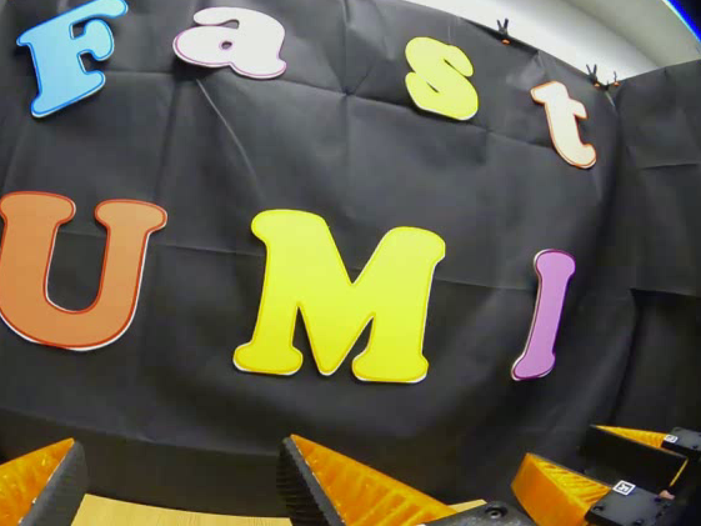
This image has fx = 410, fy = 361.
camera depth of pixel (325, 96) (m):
0.694
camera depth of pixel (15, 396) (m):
0.450
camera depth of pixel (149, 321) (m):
0.555
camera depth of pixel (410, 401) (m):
0.659
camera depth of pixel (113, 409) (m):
0.512
